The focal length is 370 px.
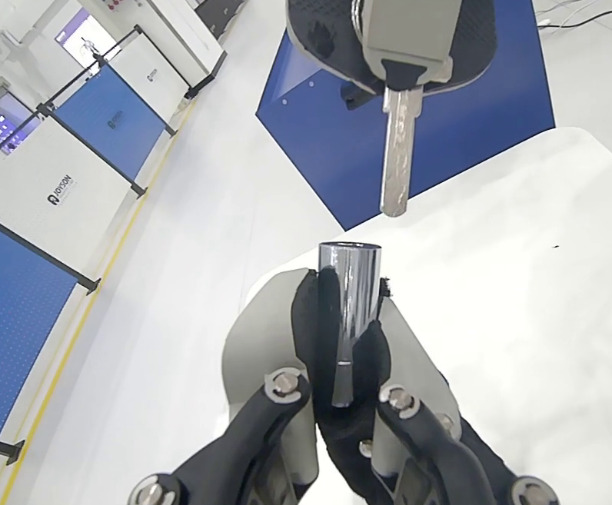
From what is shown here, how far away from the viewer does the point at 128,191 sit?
14.347ft

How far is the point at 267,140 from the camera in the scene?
10.075ft

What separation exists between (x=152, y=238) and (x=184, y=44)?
12.676ft

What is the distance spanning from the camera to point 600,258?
1.145 ft

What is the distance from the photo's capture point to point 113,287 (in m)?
3.128

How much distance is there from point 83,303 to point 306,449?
149.70 inches

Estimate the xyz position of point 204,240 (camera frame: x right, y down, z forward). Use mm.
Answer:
(-679, -72, 2585)

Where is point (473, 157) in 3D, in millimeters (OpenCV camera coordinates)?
(280, -160, 615)

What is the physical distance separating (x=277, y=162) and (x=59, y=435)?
216.9cm

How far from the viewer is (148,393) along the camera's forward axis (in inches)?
72.11

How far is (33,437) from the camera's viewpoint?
2305 mm

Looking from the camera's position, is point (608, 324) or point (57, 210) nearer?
point (608, 324)

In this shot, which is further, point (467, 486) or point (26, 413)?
point (26, 413)

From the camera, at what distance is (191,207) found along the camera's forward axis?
317.6 cm

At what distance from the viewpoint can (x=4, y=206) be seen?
3097mm

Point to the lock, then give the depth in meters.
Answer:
(352, 280), 0.104 meters

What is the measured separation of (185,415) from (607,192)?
1.633 meters

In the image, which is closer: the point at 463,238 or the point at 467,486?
the point at 467,486

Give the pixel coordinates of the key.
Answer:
(398, 149)
